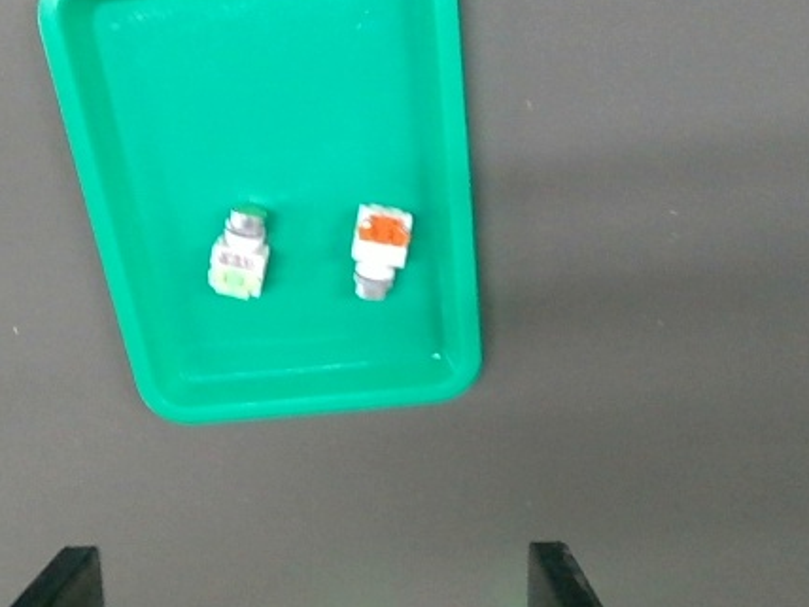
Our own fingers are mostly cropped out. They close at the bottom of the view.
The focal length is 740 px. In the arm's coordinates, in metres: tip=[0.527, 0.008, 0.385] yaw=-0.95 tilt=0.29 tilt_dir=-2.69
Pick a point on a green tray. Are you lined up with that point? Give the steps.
Green tray: at (301, 23)
Spot straight below the gripper: (376, 209)
Error right in the picture: about -0.048 m
Error up in the picture: about 0.123 m
Picture right, in the arm's axes = (cos(yaw), sin(yaw)) = (cos(-0.95), sin(-0.95)) = (0.582, -0.813)
Picture up, in the arm's axes = (-sin(yaw), cos(yaw)) = (0.813, 0.582)
Move = error right * picture right + error up * picture up = -0.048 * (0.582, -0.813) + 0.123 * (0.813, 0.582) = (0.072, 0.111) m
Goal = tip + move = (0.527, 0.008) + (0.072, 0.111) = (0.599, 0.119) m
Distance to move = sqrt(0.072^2 + 0.111^2) = 0.132 m
Lined up (within 0.02 m)? 0.132 >= 0.02, so no
